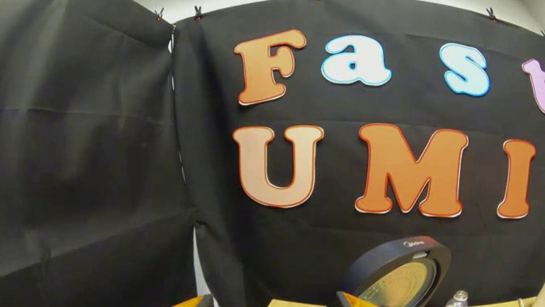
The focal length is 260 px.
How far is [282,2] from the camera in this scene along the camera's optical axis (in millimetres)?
915

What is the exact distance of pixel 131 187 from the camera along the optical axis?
70.1 centimetres

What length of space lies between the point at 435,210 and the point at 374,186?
23.0cm

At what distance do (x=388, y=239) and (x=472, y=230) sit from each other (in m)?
0.317

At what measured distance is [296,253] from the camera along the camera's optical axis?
87.4cm

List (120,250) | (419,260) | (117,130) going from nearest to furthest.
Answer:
(419,260), (120,250), (117,130)

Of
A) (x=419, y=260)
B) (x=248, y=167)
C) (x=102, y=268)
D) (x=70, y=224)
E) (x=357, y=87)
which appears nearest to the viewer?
(x=419, y=260)

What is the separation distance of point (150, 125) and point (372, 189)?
799 mm

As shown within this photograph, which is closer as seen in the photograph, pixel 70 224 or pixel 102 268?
pixel 70 224

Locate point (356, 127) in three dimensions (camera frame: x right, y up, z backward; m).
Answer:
(0.268, 0.100, -0.796)

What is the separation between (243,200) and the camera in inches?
38.26

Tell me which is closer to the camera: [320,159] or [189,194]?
[320,159]

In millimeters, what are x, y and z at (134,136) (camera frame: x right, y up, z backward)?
(-450, 79, -756)

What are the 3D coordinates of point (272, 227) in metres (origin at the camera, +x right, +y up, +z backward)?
(-0.001, -0.308, -0.909)

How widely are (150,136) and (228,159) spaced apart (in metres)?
0.319

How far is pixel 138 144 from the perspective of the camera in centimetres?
77.2

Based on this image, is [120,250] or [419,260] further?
[120,250]

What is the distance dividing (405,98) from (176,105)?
869mm

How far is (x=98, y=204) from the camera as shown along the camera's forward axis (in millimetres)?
561

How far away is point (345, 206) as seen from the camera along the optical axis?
0.801 m

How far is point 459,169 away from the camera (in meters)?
0.668

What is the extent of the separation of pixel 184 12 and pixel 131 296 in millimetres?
1371

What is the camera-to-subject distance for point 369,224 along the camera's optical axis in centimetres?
76.7
